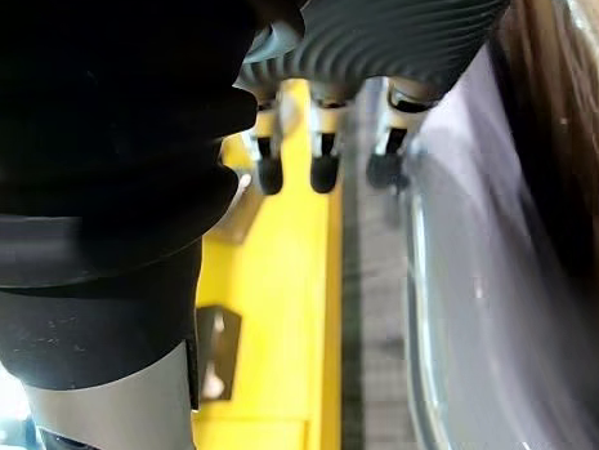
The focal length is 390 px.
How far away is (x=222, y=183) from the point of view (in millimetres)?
62

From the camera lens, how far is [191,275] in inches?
2.40

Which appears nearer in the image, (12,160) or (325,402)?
(12,160)

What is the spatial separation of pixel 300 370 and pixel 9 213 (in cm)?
39.0

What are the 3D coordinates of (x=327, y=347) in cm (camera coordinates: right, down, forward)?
(3.3, 14.4, 45.5)

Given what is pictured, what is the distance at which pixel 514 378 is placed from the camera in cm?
8.8

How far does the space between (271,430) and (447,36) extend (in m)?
0.395

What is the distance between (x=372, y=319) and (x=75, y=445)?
21.70 inches

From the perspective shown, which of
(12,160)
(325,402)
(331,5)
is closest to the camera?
(12,160)

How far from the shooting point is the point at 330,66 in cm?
9.2

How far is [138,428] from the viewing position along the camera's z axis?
59mm

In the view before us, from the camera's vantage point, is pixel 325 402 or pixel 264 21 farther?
pixel 325 402

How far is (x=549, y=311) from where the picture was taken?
10.2 cm

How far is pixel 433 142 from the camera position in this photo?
138 mm

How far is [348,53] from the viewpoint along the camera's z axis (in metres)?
0.087

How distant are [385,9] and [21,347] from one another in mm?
82

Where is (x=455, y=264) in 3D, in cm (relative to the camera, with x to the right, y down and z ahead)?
(4.7, 1.2, 12.1)

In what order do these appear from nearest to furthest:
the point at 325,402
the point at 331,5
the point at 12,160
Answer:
1. the point at 12,160
2. the point at 331,5
3. the point at 325,402

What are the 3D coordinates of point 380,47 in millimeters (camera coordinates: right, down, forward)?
(17, -38, 85)

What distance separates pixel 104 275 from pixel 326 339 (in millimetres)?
437

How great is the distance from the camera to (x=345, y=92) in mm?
114

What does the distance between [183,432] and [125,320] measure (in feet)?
0.094

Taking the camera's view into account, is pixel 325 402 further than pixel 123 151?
Yes
